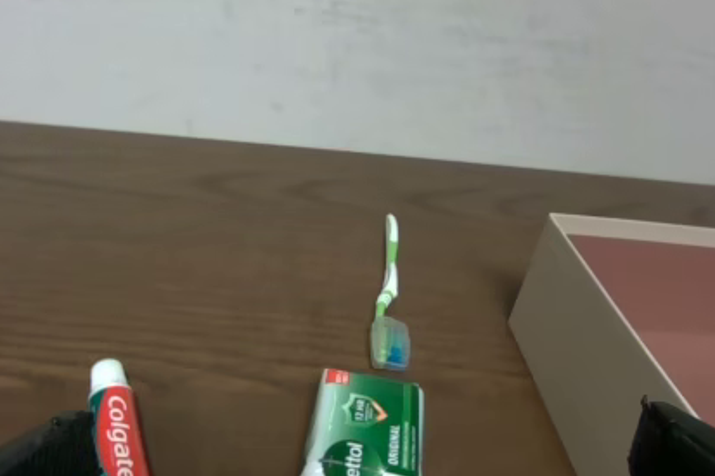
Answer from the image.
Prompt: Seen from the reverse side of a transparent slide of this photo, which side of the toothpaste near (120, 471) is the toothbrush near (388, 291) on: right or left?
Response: left

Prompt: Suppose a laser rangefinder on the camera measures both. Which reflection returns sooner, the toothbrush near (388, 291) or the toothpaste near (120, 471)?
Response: the toothpaste

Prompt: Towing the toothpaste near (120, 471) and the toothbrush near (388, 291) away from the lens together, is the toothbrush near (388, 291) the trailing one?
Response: no

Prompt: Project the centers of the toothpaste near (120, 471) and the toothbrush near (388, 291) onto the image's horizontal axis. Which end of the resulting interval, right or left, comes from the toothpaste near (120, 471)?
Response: left

